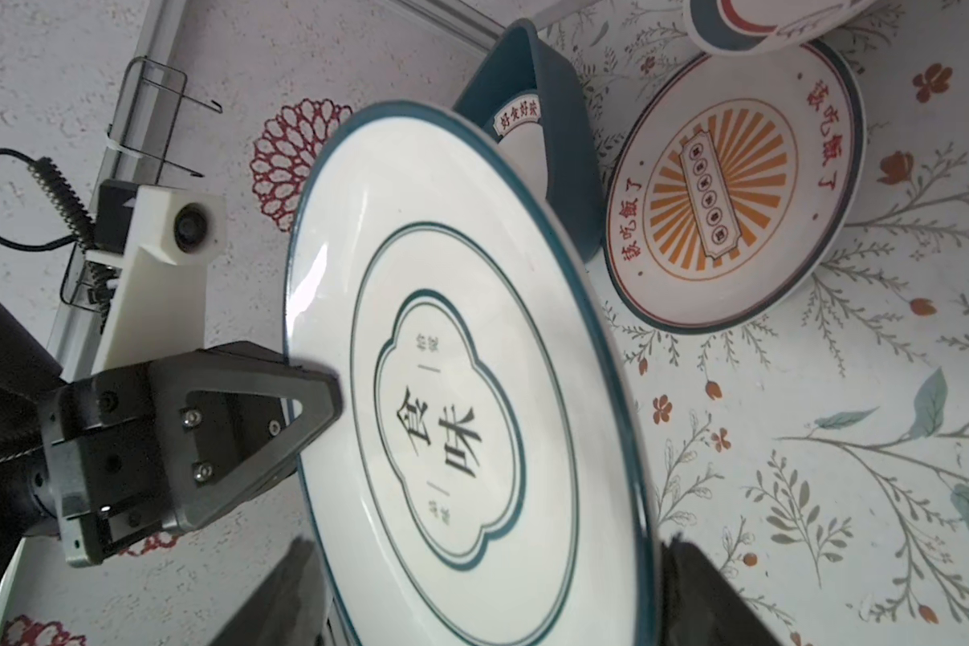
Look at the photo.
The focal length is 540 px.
hmm, the thin-ringed plate near <734, 184>... left of my hand or right? Reply in plain English.

In the photo, the thin-ringed plate near <734, 184> is found to the right of the gripper.

Determine if the end effector, advanced 20 inches along its pointing direction, would still be short of the thin-ringed plate near <734, 184>.

no

